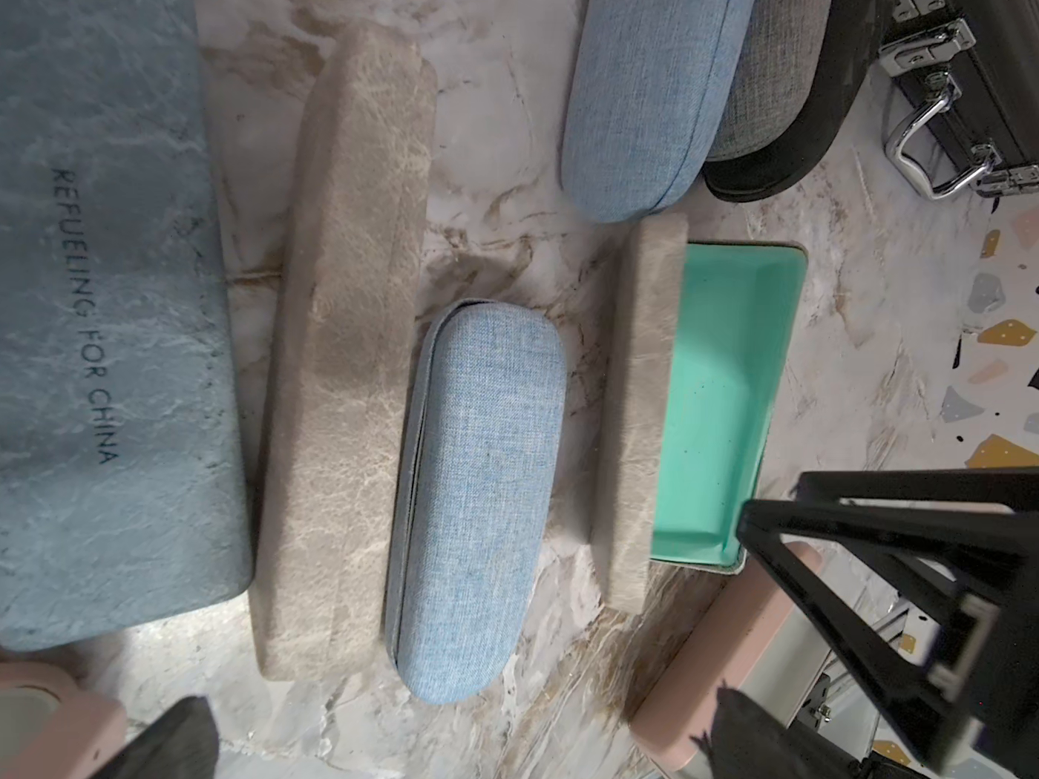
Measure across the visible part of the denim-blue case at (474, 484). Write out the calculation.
Physical size ≈ 15.5 cm
Opposite edges: (443, 702), (501, 303)
Apparent size = √((501 - 443)² + (702 - 303)²) = 403 px
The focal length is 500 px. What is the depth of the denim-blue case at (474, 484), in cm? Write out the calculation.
Distance from the camera = focal length · physical size / apparent size = 500 · 15.5 / 403 = 19.2 cm
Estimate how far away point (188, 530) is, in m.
0.146
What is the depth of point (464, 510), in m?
0.189
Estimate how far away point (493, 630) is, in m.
0.210
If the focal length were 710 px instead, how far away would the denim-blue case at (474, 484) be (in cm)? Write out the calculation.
Distance from the camera = focal length · physical size / apparent size = 710 · 15.5 / 403 = 27.3 cm
